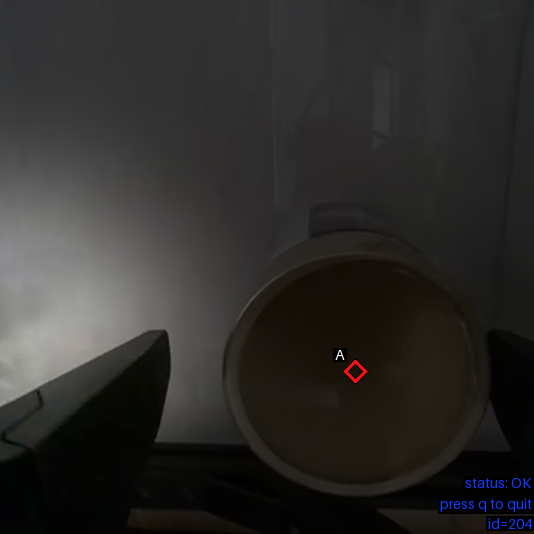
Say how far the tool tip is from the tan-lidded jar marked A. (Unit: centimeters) Roughly 0.9 cm.
